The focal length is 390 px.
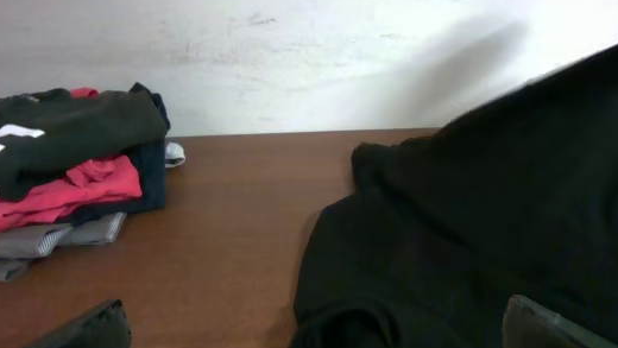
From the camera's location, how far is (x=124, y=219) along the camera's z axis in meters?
0.427

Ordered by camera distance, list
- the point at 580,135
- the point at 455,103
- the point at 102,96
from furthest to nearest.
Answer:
the point at 455,103, the point at 102,96, the point at 580,135

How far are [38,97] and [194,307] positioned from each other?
1.138ft

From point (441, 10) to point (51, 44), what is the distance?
55.8 cm

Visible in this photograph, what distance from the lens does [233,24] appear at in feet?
1.811

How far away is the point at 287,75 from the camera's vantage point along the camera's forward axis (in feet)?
1.925

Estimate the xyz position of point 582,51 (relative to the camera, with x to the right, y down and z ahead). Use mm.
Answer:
(421, -188, 580)

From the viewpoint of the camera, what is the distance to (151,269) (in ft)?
1.174

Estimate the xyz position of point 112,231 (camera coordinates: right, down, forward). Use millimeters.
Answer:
(-198, 58, 392)

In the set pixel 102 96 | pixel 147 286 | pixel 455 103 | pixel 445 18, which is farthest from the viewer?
pixel 455 103

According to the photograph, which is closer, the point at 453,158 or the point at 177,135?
the point at 453,158

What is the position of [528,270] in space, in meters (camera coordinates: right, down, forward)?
(0.196, 0.086, 0.336)

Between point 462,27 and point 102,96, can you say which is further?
point 462,27

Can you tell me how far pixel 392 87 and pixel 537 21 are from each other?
229 mm

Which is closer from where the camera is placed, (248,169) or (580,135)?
(580,135)

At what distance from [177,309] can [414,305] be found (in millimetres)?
192

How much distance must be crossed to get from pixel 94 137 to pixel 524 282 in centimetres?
42.9

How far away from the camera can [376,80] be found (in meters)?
0.594

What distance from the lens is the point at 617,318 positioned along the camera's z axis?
0.939ft

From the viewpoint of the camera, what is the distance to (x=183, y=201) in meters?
0.457

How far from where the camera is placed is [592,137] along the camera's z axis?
0.400 meters

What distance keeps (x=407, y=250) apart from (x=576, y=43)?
1.525 feet

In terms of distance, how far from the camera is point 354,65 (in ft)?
1.910
